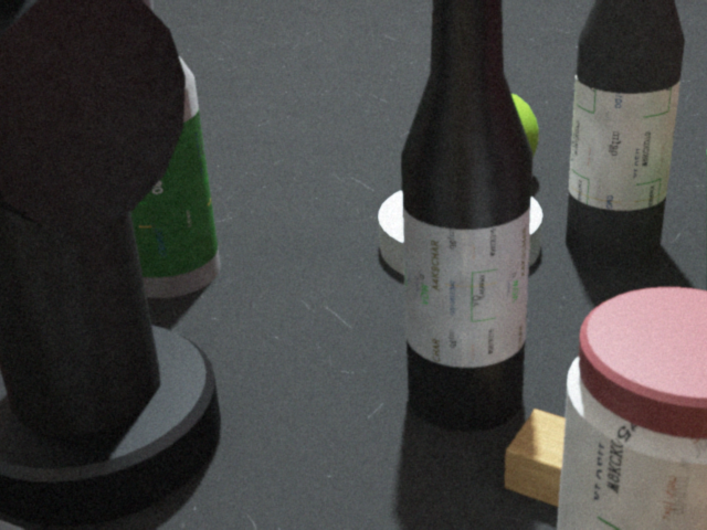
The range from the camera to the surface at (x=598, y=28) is 56 cm.
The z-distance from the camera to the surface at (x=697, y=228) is 66 cm.
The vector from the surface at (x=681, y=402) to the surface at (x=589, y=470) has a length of 4 cm.
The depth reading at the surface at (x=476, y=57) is 41 cm.
